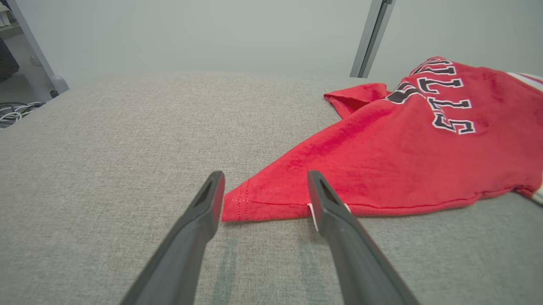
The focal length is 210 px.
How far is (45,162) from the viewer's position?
185mm

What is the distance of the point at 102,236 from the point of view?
13.9 cm

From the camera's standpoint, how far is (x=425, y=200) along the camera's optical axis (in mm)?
164

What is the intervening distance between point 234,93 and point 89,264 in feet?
0.809

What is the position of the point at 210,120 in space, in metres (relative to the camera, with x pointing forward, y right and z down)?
(0.238, -0.071, -0.047)

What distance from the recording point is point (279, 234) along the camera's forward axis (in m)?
0.147

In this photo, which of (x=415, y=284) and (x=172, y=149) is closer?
(x=415, y=284)

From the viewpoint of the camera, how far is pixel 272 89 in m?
0.316

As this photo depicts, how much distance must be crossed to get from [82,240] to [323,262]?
164 millimetres

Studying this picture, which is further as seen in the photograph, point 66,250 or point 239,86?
point 239,86

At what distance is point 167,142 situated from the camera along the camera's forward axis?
207 mm

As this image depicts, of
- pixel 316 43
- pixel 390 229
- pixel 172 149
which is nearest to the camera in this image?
pixel 390 229

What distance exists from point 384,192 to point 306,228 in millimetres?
72

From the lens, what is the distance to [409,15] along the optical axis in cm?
56.9

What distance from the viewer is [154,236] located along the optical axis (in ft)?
0.463

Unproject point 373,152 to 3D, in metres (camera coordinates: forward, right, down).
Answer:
(0.182, 0.089, -0.008)

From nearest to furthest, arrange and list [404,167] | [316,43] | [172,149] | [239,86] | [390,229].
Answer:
[390,229] < [404,167] < [172,149] < [239,86] < [316,43]

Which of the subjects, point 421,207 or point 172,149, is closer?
point 421,207

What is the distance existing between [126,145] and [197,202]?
17.1 centimetres

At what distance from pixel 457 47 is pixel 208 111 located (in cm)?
81.1

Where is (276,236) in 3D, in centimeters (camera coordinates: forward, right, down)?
(14.6, 0.4, 5.2)

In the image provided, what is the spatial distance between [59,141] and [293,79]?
1.087 ft

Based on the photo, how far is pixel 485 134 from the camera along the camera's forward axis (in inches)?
8.97
